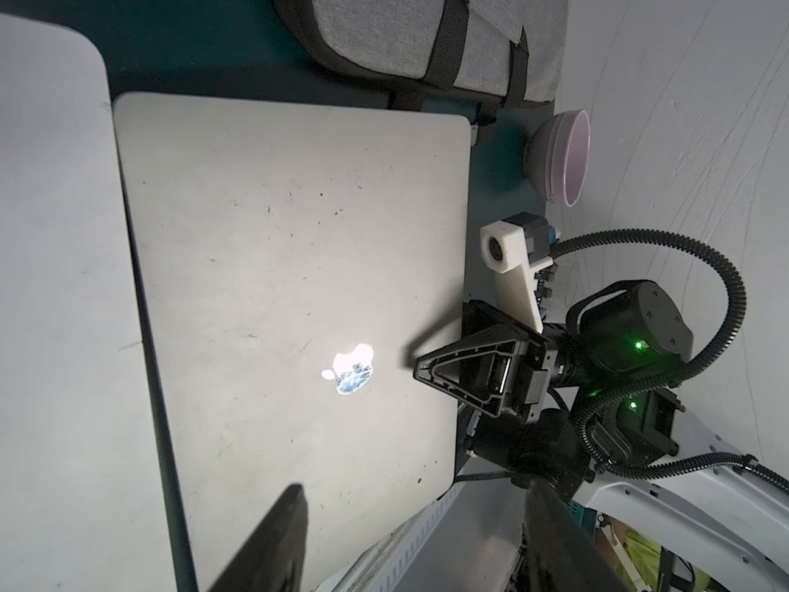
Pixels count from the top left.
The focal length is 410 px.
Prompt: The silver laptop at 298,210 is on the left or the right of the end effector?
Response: left

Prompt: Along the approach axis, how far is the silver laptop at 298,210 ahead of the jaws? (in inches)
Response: 6.1 inches

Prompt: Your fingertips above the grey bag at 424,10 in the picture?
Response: no

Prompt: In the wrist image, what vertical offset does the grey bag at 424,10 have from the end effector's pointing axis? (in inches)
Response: up: 4.6 inches

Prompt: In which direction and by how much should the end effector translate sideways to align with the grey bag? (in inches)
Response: right: 0.2 inches

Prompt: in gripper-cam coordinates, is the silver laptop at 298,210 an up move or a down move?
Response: up

